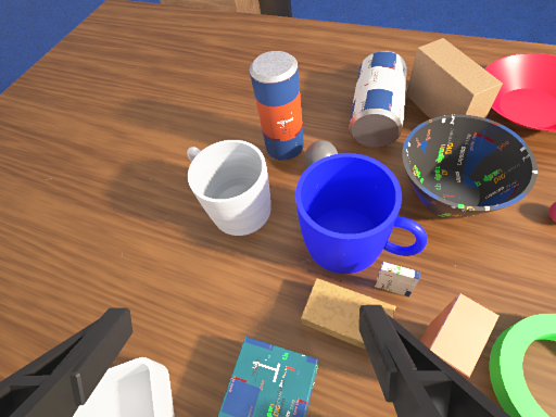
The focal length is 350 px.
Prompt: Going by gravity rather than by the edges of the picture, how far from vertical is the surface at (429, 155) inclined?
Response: approx. 26°

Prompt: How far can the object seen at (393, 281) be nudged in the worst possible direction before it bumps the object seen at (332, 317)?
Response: approx. 2.0 centimetres

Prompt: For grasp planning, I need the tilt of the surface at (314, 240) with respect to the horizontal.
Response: approx. 88°

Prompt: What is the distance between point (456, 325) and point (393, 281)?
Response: approx. 9.3 centimetres

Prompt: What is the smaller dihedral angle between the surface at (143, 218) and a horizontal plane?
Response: approx. 0°

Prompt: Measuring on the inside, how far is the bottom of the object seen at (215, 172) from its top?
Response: approx. 7.5 centimetres

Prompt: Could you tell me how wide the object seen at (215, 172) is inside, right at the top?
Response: approx. 7.8 centimetres

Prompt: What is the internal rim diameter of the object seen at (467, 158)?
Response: approx. 12.0 centimetres

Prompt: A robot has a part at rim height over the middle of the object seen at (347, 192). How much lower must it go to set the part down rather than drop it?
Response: approx. 9.0 centimetres

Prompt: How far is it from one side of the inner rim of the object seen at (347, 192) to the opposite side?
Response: approx. 8.7 centimetres

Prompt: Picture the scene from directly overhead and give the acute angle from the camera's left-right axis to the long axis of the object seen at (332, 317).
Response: approx. 23°

